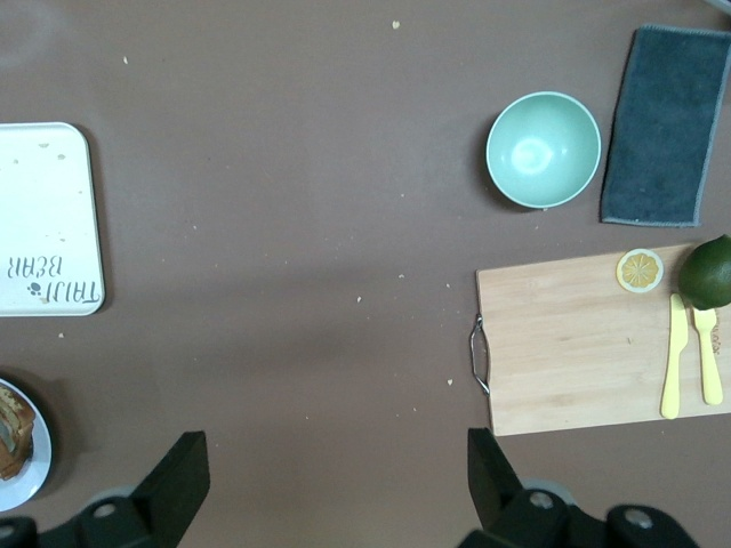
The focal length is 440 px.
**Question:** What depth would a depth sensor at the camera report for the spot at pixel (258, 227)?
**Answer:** ~60.3 centimetres.

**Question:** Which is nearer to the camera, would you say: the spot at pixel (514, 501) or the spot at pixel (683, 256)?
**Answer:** The spot at pixel (514, 501).

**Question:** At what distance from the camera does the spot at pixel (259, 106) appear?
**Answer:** ~57.9 centimetres.

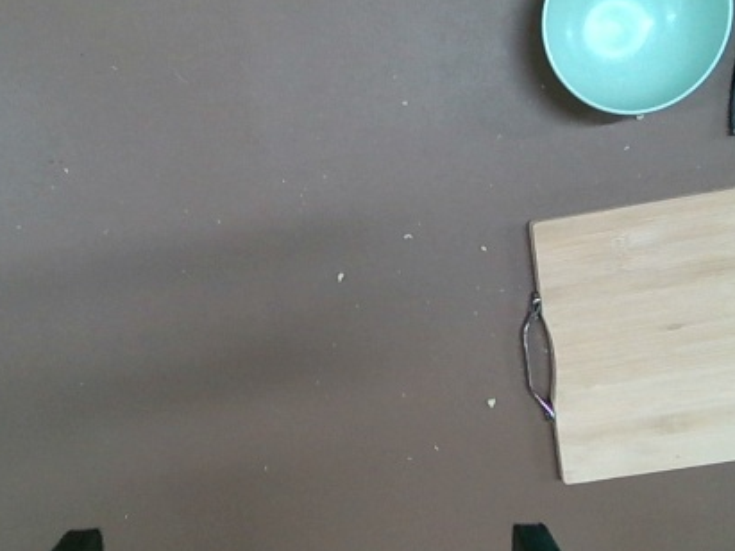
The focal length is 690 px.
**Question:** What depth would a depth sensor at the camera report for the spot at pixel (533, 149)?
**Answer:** ~56.5 centimetres.

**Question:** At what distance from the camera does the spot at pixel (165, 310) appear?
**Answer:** ~59.9 centimetres.

